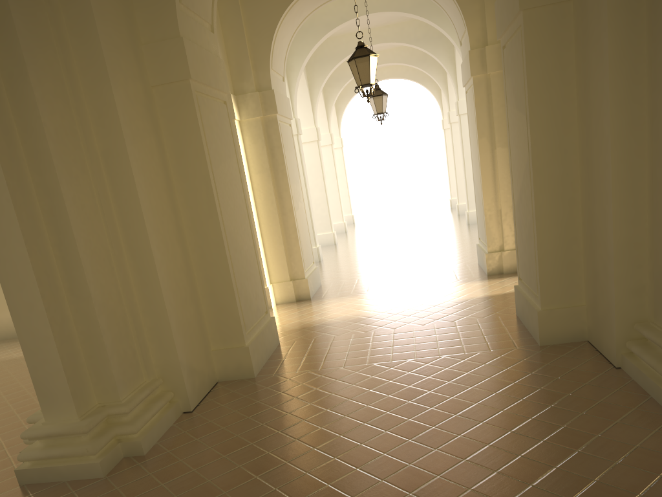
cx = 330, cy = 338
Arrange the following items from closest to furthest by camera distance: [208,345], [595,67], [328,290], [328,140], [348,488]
[348,488]
[595,67]
[208,345]
[328,290]
[328,140]

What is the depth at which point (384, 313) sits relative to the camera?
9.37 m

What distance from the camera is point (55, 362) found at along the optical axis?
5189 millimetres

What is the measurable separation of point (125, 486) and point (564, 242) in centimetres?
520

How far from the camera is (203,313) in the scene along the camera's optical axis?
281 inches

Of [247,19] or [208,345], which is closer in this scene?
[208,345]

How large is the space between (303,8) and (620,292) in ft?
27.7

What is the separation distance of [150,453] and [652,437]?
4401 mm

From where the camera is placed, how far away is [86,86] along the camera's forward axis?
5.53m

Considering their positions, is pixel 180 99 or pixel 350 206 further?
pixel 350 206

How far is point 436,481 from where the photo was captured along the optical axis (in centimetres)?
422

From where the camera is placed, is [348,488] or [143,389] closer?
[348,488]

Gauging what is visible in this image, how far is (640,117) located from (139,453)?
5.55 m

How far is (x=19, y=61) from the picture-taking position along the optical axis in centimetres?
479

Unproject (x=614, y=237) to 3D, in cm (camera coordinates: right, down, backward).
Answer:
(266, -95, -532)

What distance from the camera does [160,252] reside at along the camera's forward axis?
6.11 metres

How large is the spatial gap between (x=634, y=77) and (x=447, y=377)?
3273 mm

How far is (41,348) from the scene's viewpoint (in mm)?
5169

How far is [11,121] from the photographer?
4.91m

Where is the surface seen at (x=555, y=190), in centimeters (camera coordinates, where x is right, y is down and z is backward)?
(245, -162, -620)

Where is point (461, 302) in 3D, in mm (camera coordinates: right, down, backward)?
(2136, -593, -9238)

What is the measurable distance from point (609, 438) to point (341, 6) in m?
14.0

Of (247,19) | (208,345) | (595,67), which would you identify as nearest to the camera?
(595,67)
